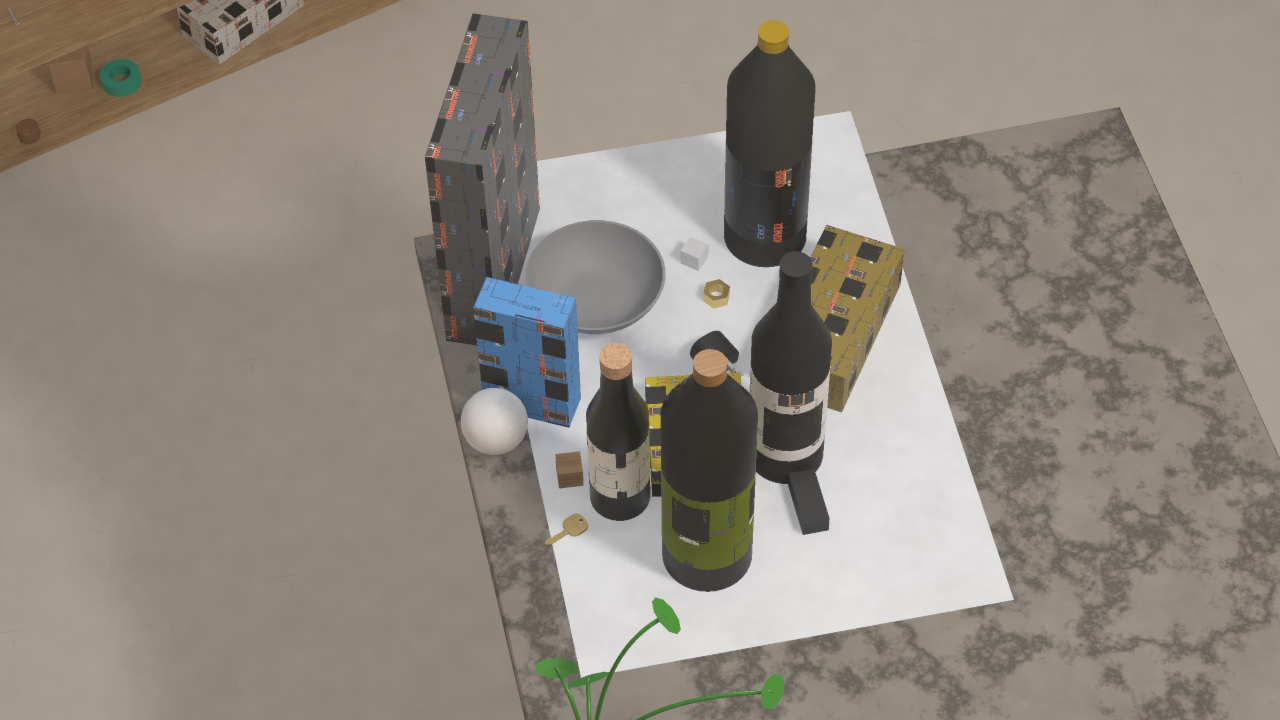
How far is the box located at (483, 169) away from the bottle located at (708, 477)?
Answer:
~0.37 m
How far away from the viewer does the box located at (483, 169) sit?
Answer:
~2.51 m
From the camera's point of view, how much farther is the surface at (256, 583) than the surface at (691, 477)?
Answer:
~1.02 m
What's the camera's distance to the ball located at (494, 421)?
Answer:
~2.60 m
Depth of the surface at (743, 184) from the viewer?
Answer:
~2.70 m
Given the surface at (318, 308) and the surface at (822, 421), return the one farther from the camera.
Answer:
The surface at (318, 308)
